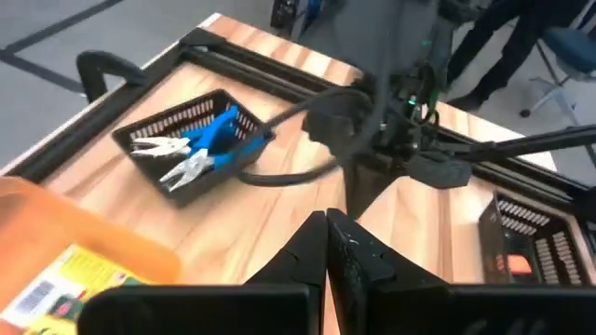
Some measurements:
[request] Find the depth of the point at 120,172. (Unit: mm) Just the number.
[reply] 352
[request] What is the distance between the camera and the point at 241,317 in mm? Just the number.
[reply] 35
[request] The point at 578,264 — depth in mm? Just the number.
[reply] 389
[request] How much further from the lens than the point at 198,156 is the point at 199,31 in mm? Just the number.
[reply] 197
